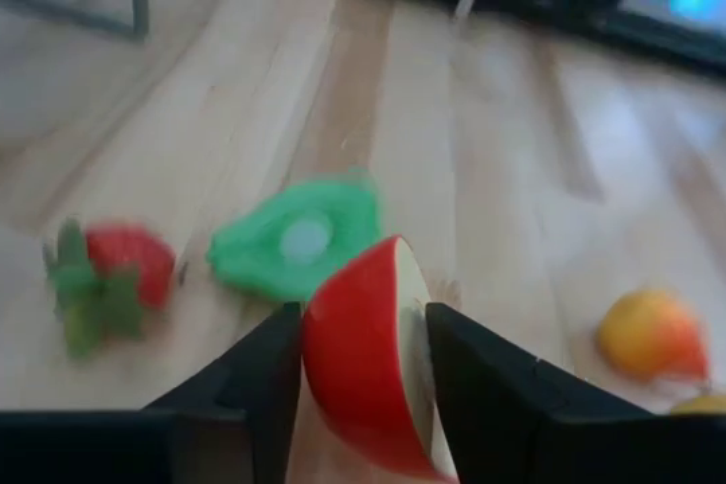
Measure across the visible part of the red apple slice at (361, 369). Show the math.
Actual size ≈ 2.7 cm
Edge pixels: (307, 377), (430, 359)
Size in the image = √((430 - 307)² + (377 - 359)²) = 124 px
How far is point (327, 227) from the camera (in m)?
0.148
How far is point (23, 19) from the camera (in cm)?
23.2
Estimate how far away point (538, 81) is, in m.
0.310
